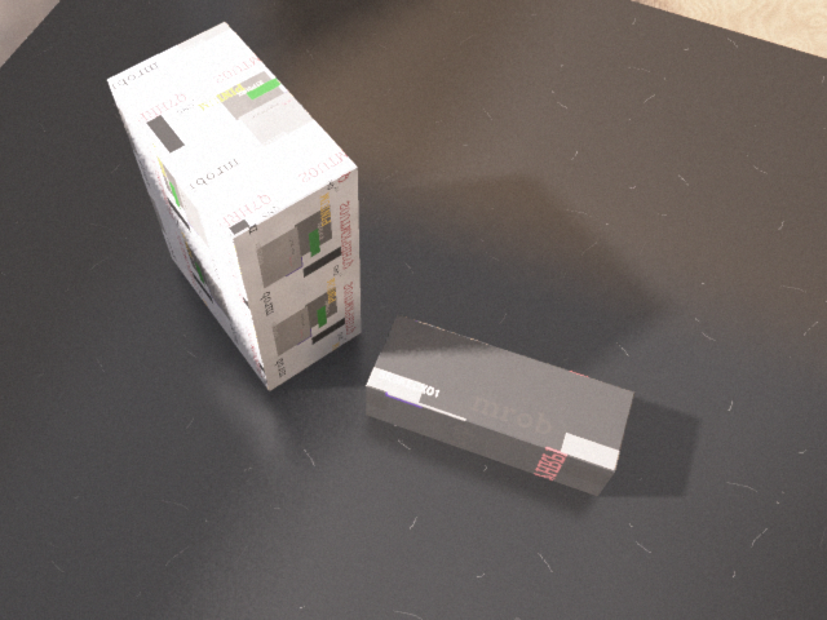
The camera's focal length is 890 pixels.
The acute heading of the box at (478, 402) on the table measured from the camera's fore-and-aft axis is 75°.
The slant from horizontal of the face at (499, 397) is 0°.
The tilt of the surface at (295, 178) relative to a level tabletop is 0°.
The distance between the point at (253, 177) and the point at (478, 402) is 185 millimetres.
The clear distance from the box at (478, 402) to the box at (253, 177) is 24 millimetres.
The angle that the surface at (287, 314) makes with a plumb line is 0°.
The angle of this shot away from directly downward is 30°.
